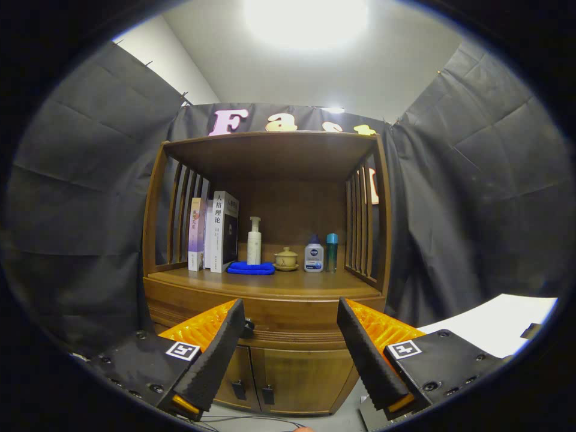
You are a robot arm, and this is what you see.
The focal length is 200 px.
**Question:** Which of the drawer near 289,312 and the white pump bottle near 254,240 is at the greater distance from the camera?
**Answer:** The farther one is the white pump bottle.

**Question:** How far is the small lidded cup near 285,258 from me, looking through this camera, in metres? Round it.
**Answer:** 0.62 metres.

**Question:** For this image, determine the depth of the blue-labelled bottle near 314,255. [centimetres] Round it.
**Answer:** Approximately 61 centimetres.

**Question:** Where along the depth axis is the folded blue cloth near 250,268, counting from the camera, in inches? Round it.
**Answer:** Maybe 21 inches.

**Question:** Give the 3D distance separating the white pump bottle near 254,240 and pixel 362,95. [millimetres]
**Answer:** Approximately 2945 millimetres.

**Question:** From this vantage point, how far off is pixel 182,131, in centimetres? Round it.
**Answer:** 124 centimetres.

